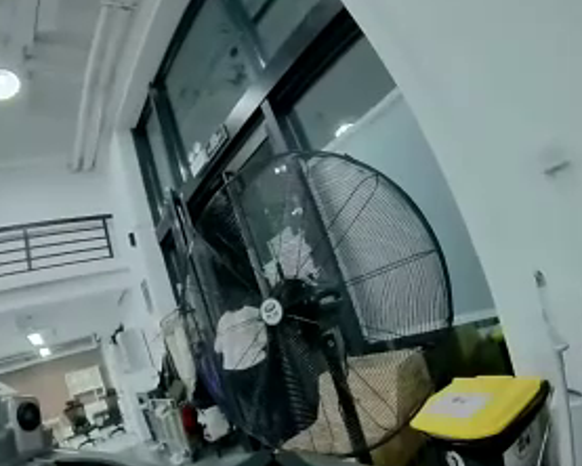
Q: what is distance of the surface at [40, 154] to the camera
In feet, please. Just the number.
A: 14.2
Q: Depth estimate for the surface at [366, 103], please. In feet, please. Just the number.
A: 6.0
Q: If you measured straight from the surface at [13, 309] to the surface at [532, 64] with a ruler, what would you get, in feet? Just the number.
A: 17.1
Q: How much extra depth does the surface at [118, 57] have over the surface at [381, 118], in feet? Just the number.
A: 5.9
